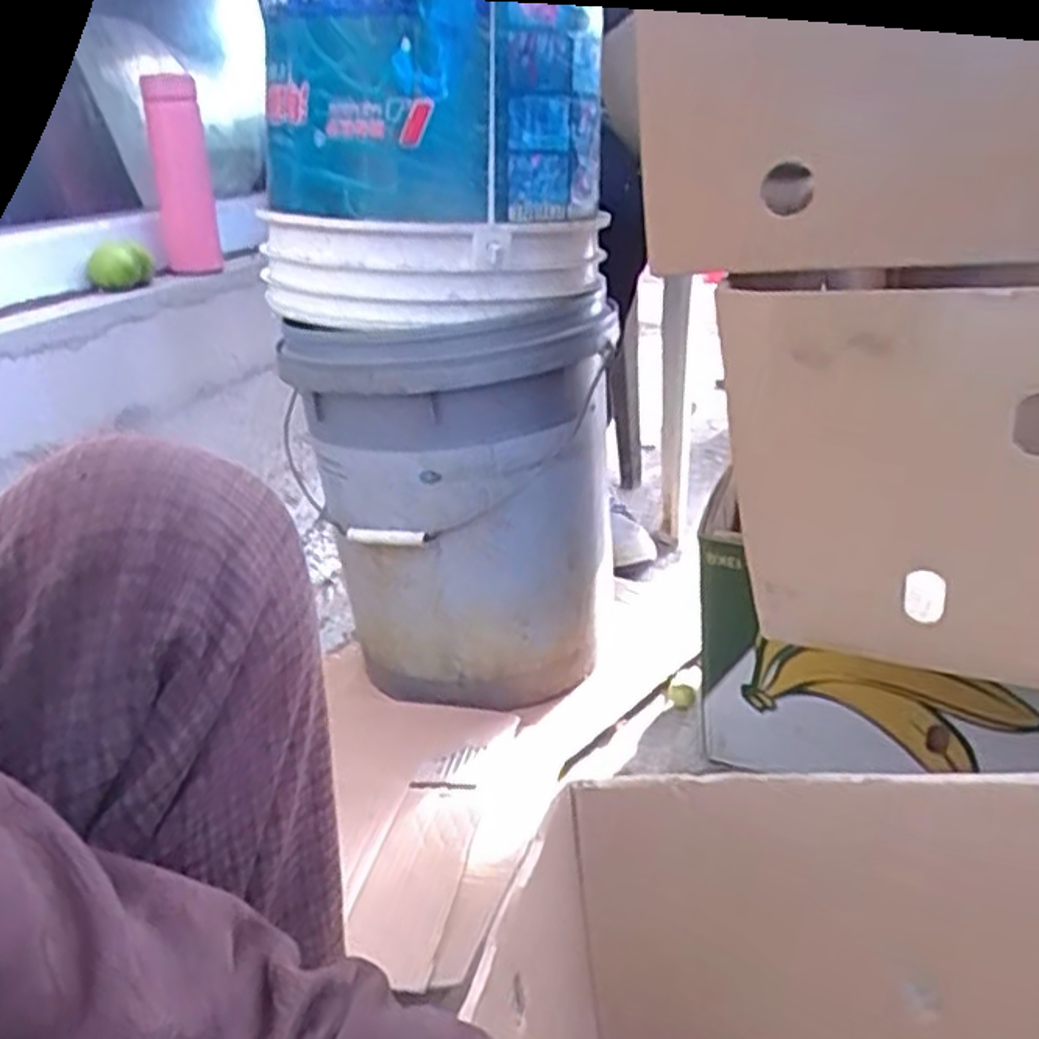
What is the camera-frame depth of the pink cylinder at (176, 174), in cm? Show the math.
Edges: (167, 73), (197, 275)
True size across the view ≈ 26.4 cm
Size in the image = sqrt((197 - 167)^2 + (275 - 73)^2) = 204 px
Focal length ≈ 920 px
Distance = focal length * true size / size in the image = 920 * 26.4 / 204 = 119.1 cm
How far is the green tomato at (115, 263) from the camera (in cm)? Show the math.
Edges: (85, 266), (153, 266)
True size across the view ≈ 8.1 cm
Size in the image = 153 - 85 = 68 px
Distance = focal length * true size / size in the image = 920 * 8.1 / 68 = 109.6 cm
